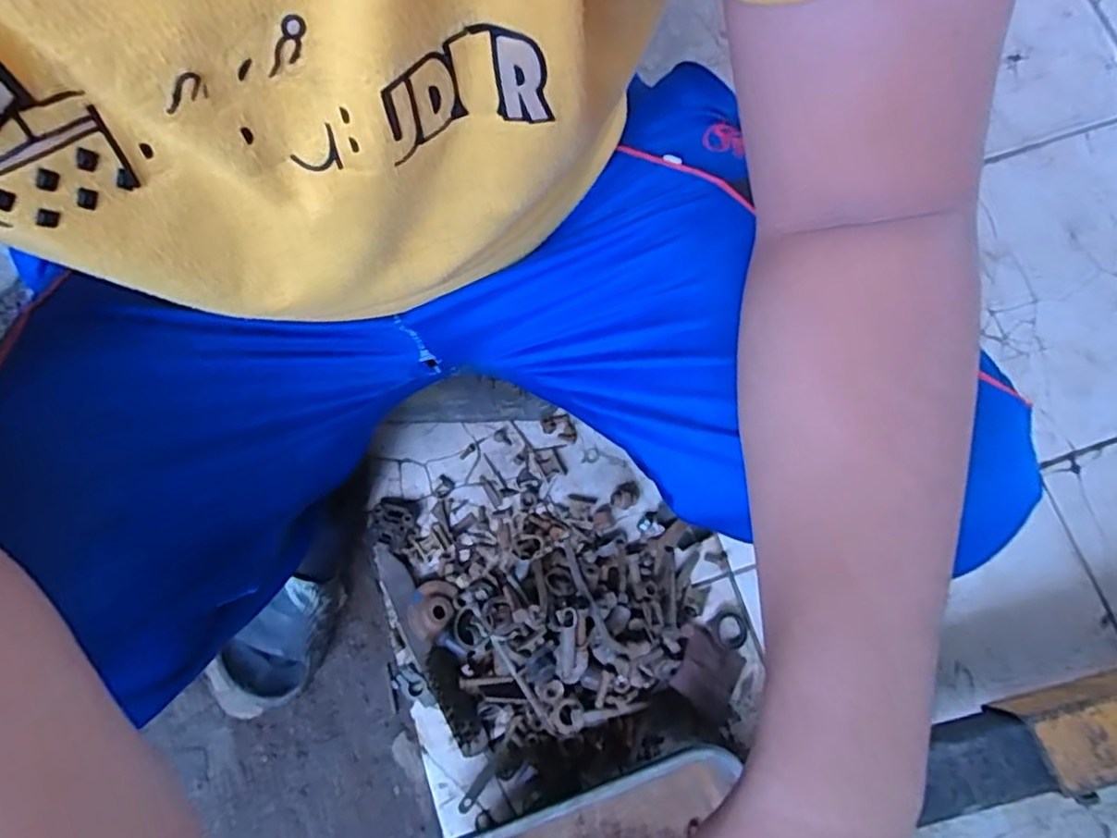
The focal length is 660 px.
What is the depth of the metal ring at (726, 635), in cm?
76.4
